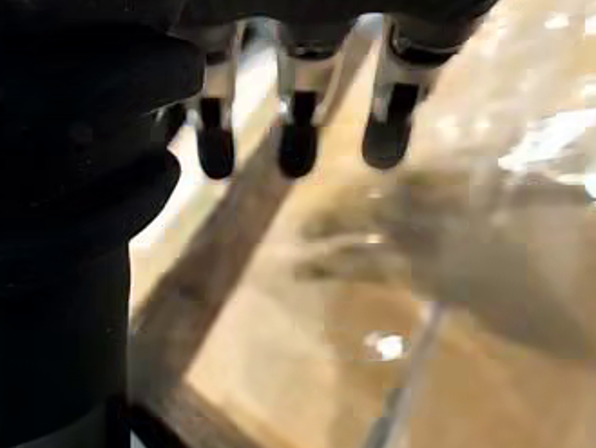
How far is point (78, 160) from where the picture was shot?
5.7 cm

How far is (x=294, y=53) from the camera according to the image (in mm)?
140

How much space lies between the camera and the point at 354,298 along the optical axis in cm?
18.8

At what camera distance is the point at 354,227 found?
0.680ft

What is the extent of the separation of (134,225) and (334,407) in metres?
0.112

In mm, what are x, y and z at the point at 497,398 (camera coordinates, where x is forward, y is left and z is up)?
(139, -48, -42)

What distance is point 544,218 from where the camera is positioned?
0.161 m

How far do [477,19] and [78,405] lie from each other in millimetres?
101

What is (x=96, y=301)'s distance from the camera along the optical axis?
2.72 inches

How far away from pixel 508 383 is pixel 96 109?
0.403 feet

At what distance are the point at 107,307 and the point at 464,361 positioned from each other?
108mm

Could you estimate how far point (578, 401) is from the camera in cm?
12.8

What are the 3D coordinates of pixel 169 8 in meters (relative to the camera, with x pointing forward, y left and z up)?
(0.060, 0.014, 0.024)

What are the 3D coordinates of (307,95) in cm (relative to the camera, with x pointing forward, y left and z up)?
(15.7, -0.2, 3.6)

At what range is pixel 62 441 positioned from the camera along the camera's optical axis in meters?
0.071

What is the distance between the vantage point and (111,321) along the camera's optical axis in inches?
2.90

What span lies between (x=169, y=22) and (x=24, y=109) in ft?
0.071
